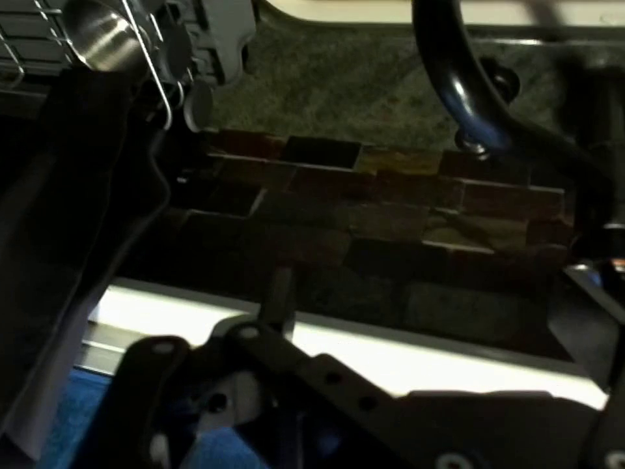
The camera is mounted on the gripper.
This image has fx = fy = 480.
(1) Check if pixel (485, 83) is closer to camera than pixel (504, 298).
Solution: yep
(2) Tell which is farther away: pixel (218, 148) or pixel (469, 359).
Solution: pixel (218, 148)
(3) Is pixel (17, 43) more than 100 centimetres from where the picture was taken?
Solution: nope
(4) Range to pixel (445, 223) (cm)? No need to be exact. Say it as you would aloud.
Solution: forty-nine centimetres
